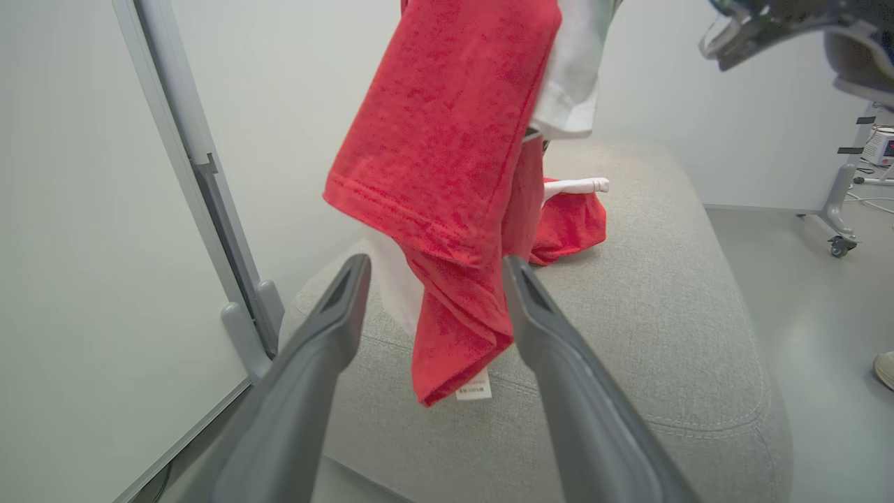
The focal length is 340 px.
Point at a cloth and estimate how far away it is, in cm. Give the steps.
Pixel: (566, 102)
Opposite edges: (548, 62), (597, 73)
Size in the image = sqrt((597 - 548)^2 + (73 - 62)^2) = 50 px
Physical size: about 2.4 cm
Depth = focal length * physical size / size in the image = 340 * 2.4 / 50 = 16.3 cm
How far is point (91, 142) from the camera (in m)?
0.416
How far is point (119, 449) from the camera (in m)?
0.470
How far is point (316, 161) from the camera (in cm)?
77.4
